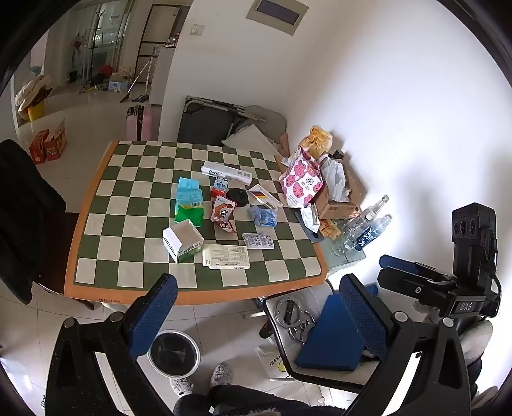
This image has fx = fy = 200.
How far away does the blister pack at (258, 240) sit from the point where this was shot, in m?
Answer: 0.654 m.
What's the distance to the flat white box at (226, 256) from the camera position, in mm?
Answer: 571 mm.
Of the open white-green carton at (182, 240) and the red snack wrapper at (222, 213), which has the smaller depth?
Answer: The open white-green carton.
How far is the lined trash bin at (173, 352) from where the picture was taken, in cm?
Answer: 78.5 cm.
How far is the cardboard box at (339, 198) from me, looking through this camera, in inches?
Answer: 29.4 in.
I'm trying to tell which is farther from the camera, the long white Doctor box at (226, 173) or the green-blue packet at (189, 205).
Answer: The long white Doctor box.
